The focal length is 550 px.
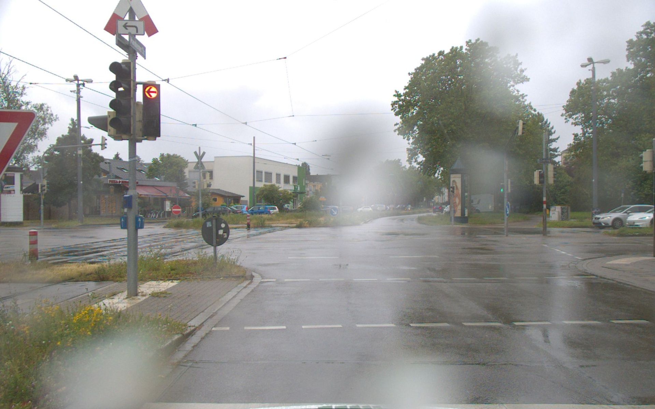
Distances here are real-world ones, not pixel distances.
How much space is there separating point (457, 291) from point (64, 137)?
5015cm

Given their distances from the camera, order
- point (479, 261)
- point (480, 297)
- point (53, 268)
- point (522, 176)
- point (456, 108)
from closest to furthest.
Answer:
point (480, 297), point (53, 268), point (479, 261), point (456, 108), point (522, 176)

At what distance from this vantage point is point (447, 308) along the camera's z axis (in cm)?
831

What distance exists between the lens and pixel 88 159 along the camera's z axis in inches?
1942

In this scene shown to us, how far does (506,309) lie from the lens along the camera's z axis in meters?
7.94

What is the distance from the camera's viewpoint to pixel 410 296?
9.15 m

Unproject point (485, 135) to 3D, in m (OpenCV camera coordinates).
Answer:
(13.87, -5.71, 49.95)

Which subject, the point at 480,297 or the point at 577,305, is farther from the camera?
the point at 480,297

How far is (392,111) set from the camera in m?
54.9

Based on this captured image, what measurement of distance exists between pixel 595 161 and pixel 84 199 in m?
43.3

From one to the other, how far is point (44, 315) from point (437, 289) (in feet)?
21.4

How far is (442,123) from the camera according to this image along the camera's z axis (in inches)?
1934

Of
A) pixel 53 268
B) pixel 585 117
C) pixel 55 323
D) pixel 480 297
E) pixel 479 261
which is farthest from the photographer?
pixel 585 117

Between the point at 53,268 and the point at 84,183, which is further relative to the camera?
the point at 84,183

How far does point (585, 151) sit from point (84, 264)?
41.1m

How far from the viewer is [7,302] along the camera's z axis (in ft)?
19.9

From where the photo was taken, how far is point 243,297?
8.98 metres

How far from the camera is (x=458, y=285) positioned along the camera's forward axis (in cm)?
1055

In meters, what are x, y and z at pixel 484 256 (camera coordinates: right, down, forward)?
(4.39, 1.53, 15.96)

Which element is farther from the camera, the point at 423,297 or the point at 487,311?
the point at 423,297

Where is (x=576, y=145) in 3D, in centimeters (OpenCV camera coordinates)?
(1982, -432, 4476)

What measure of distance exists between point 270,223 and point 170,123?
33.3 m

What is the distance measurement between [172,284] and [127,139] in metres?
2.70
